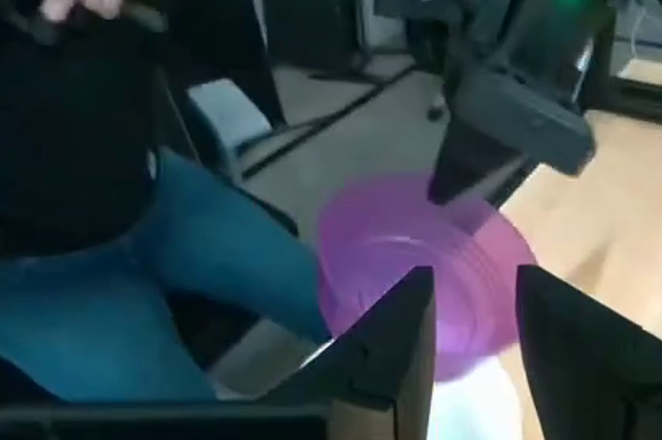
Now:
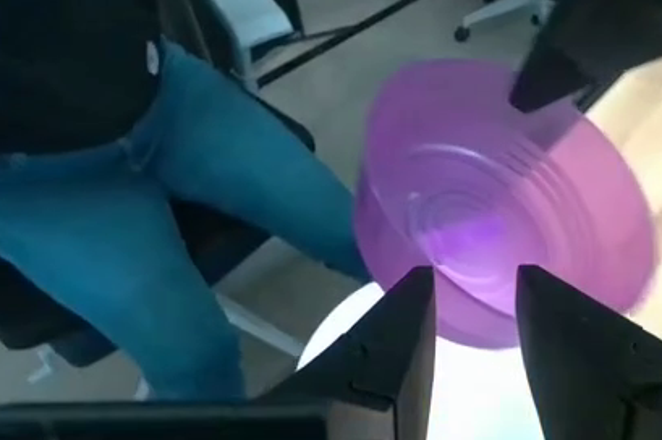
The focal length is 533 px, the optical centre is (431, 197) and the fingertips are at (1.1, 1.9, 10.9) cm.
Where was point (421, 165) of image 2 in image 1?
[369, 253]
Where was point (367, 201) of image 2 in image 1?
[326, 286]
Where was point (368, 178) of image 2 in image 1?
[324, 269]
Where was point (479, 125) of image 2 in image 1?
[413, 218]
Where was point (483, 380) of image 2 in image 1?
[442, 405]
